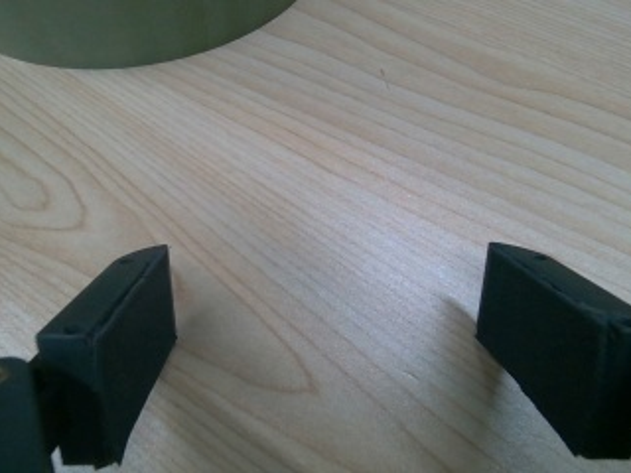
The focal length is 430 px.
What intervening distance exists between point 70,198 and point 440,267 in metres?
0.105

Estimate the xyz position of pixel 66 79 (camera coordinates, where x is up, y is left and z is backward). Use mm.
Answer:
(54, 87, -143)

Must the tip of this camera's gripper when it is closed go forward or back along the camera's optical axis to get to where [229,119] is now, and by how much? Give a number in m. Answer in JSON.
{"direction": "forward", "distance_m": 0.024}

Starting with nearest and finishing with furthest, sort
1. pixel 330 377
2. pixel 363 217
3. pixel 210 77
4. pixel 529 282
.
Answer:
pixel 529 282
pixel 330 377
pixel 363 217
pixel 210 77

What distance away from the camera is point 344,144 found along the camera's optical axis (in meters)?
0.133

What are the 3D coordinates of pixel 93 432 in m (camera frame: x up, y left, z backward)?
(-0.028, 0.031, -0.058)

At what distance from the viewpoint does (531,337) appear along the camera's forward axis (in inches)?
2.96

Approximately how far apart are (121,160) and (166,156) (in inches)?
0.54

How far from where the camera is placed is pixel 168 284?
3.29 inches

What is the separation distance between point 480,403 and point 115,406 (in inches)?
3.00

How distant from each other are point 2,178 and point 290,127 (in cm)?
8.8

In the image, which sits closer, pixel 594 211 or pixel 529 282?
pixel 529 282

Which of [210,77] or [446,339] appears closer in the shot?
[446,339]

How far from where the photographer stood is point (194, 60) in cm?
15.0

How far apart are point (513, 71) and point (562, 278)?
0.107m

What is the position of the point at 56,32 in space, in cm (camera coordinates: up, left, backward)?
(6.6, 8.4, -13.3)

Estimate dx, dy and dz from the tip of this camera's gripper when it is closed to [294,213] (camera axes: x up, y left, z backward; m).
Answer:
(0.013, 0.008, -0.007)

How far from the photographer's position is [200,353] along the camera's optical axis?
0.099m

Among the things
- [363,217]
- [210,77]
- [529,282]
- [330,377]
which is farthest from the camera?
[210,77]

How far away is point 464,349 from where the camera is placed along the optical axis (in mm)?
103

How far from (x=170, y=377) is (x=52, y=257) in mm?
47

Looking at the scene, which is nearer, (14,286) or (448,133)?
(14,286)

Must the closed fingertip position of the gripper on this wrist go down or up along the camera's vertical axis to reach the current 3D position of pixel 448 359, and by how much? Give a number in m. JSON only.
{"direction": "down", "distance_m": 0.022}

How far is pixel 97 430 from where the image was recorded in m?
0.058

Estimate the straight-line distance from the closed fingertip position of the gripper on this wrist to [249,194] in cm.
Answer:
3.0

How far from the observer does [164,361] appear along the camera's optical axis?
0.091 m

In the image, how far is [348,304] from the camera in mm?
107
